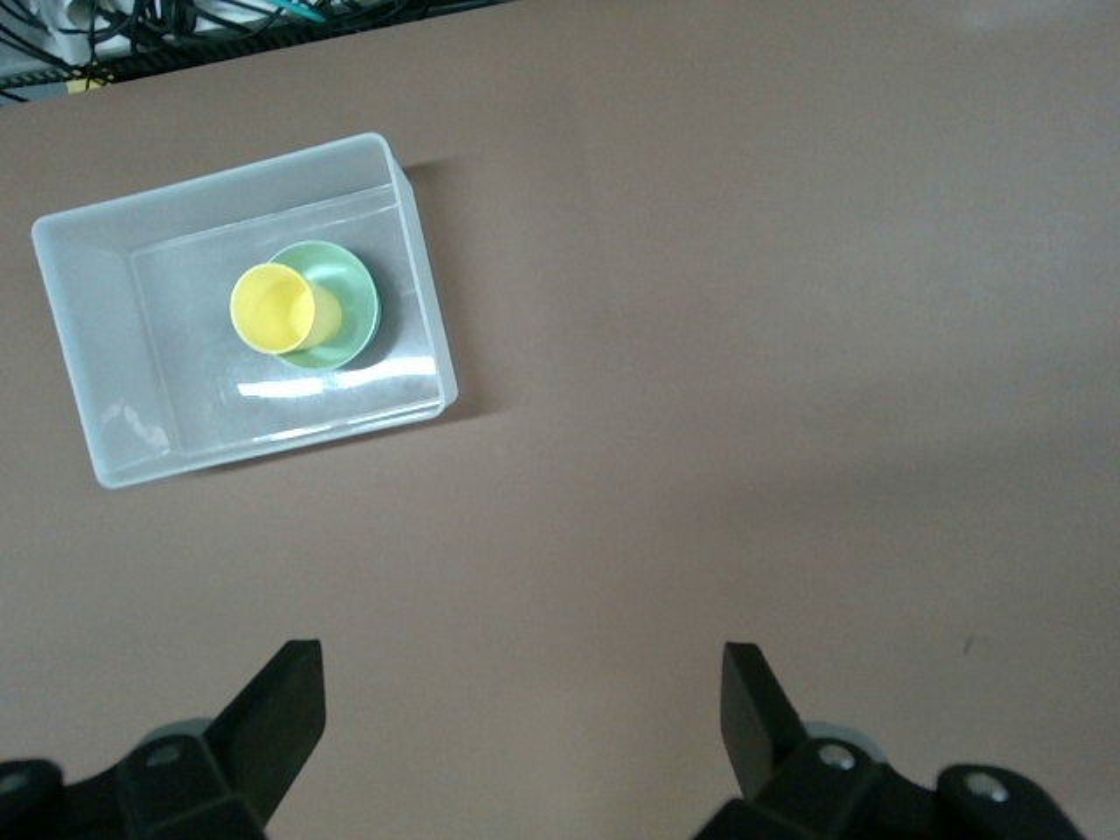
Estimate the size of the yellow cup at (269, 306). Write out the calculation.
Actual span ≈ 8.9 cm
Endpoints: (235, 285), (324, 341)
Span in the image = sqrt((324 - 235)^2 + (341 - 285)^2) = 105 px
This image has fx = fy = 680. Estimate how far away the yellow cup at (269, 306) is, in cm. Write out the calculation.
Depth = focal length * actual span / span in the image = 680 * 8.9 / 105 = 57.6 cm
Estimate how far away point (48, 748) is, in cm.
71.6
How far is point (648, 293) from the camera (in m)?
0.648
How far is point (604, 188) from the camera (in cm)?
64.4
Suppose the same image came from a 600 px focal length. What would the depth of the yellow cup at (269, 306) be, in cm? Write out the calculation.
Depth = focal length * actual span / span in the image = 600 * 8.9 / 105 = 50.9 cm
